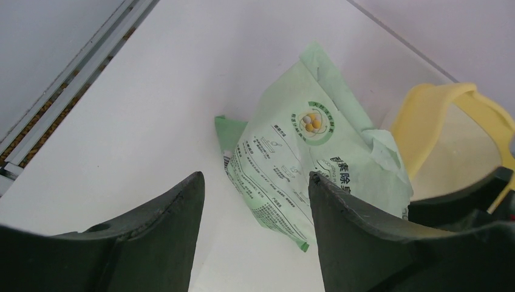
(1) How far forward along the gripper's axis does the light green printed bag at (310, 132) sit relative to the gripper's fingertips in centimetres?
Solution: 9.9 centimetres in the pointing direction.
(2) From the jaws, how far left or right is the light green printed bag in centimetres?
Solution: About 5.4 centimetres to the right.
